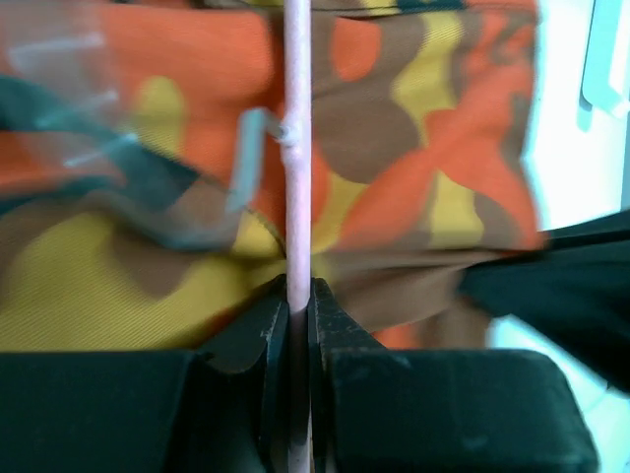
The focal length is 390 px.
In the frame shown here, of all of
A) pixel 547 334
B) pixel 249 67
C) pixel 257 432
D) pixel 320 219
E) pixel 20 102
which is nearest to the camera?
pixel 257 432

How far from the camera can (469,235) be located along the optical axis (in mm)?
159

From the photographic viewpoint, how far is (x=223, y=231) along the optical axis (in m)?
0.109

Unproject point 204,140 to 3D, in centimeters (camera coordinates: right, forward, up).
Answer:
(-3.2, 11.0, 2.9)

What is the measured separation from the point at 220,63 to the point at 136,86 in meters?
0.023

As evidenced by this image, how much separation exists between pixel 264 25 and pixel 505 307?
14.2 centimetres

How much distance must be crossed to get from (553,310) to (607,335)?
0.022m

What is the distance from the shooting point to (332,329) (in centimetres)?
9.0

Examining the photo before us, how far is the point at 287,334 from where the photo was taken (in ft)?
0.338

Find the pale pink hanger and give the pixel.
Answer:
(297, 148)

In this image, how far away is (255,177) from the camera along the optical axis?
0.113 metres

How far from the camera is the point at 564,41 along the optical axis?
0.295 meters

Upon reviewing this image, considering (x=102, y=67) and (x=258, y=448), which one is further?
(x=102, y=67)

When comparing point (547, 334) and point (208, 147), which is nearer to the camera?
point (208, 147)

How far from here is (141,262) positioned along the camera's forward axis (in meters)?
0.101

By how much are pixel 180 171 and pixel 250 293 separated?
0.041m

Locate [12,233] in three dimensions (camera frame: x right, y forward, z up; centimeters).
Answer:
(-7.1, 8.8, 0.2)

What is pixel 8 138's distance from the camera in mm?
87
